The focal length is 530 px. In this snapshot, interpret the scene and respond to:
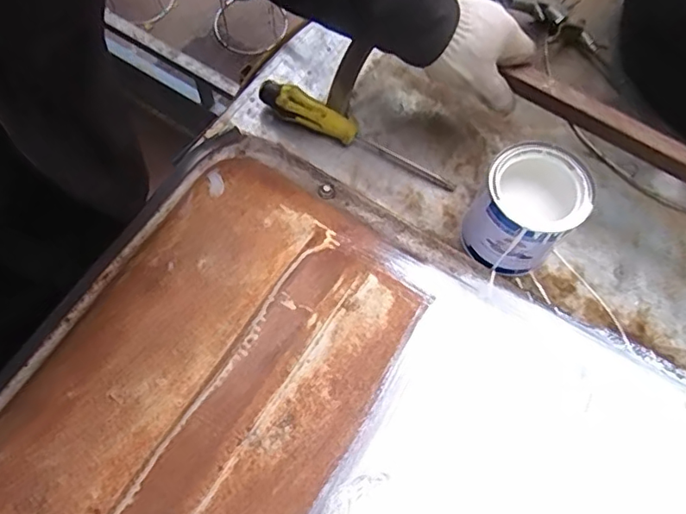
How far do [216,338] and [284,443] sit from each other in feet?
0.33

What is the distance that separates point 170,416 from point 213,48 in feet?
7.85

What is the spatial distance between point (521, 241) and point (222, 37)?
2331 millimetres

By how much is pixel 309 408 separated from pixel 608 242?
363mm

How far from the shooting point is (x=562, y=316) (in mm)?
530

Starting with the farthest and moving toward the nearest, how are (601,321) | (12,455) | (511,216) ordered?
(601,321) → (511,216) → (12,455)

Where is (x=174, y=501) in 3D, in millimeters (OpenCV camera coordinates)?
(-122, 178, 366)

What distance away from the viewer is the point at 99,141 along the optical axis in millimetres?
358

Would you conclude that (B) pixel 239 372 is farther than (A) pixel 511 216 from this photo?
No

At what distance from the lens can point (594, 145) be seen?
0.61 m

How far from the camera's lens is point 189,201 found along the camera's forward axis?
19.71 inches

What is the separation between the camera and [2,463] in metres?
0.38

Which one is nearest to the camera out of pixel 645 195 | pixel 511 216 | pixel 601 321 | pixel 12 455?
pixel 12 455

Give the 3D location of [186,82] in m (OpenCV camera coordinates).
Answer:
(-0.433, -0.476, 1.483)

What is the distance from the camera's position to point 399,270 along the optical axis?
474 millimetres

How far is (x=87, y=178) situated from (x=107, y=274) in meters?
0.16

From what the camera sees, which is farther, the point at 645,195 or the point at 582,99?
the point at 645,195

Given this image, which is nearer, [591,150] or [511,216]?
[511,216]

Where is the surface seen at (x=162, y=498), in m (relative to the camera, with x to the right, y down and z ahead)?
(-0.131, 0.176, 0.366)

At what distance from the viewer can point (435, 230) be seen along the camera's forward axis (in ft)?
1.84

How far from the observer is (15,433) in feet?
1.29

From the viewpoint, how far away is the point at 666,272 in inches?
22.14

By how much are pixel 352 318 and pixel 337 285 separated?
3.1cm
